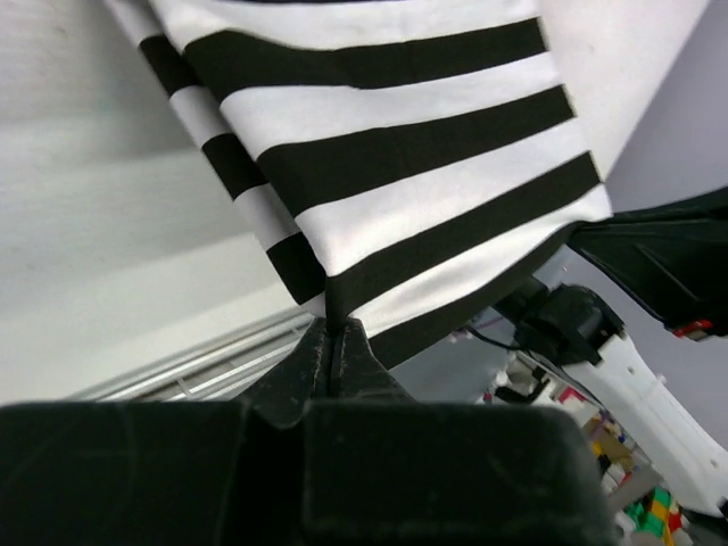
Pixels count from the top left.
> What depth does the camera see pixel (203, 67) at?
13.6 cm.
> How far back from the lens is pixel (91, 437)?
3.3 cm.
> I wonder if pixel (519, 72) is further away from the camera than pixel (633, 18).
No.
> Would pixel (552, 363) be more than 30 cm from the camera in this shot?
Yes.
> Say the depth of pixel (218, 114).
14.1 cm.
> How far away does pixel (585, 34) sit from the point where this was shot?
37.4 cm.
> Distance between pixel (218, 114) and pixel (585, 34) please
36.7 cm.
